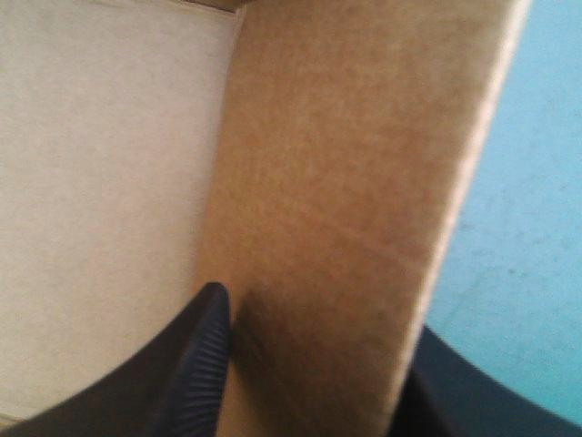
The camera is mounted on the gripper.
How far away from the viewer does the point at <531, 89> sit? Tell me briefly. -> In camera coordinates, the point at <531, 89> has a depth of 17.4 cm.
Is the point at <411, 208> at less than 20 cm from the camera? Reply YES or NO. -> YES
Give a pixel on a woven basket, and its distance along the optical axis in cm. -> I can't see the woven basket here.
